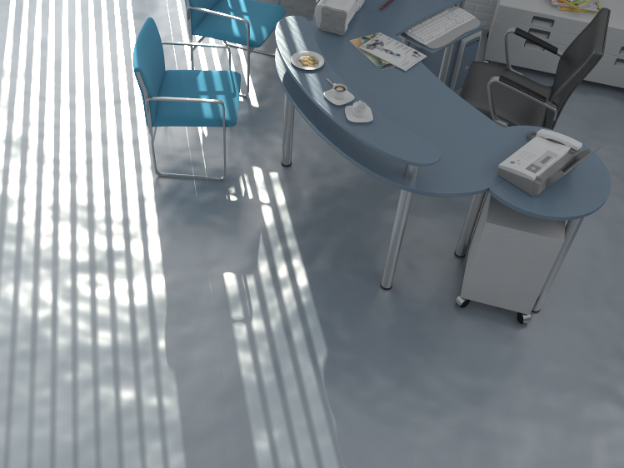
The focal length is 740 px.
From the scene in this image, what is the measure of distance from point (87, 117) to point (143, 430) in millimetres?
2198

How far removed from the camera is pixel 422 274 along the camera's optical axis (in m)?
3.85

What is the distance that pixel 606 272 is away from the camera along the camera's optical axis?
3.95 m

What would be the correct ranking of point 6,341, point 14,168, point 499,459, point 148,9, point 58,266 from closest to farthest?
point 499,459
point 6,341
point 58,266
point 14,168
point 148,9

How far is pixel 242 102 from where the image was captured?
15.6ft

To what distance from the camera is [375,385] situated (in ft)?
11.0

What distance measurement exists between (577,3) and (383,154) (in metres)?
2.55

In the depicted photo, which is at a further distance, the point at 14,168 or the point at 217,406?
the point at 14,168

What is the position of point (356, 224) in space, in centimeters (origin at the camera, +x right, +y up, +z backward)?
(25, 5, -407)

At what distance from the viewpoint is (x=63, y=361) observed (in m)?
3.34

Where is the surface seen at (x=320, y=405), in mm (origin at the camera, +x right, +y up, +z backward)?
(37, -764, -3275)

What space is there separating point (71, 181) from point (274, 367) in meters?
1.67

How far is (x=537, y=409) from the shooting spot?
131 inches

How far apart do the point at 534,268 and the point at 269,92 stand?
2243 millimetres

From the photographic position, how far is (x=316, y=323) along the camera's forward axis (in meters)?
3.59

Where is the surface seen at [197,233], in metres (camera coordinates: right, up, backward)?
(-0.61, 0.00, -3.95)

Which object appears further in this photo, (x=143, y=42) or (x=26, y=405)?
(x=143, y=42)

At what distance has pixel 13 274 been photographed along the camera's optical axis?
3673 mm

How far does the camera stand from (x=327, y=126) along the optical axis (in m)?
3.43

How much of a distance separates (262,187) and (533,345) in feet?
5.63

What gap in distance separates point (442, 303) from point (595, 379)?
0.81 m

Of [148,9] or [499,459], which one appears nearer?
[499,459]

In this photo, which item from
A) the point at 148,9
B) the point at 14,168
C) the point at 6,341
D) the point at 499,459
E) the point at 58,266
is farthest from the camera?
the point at 148,9
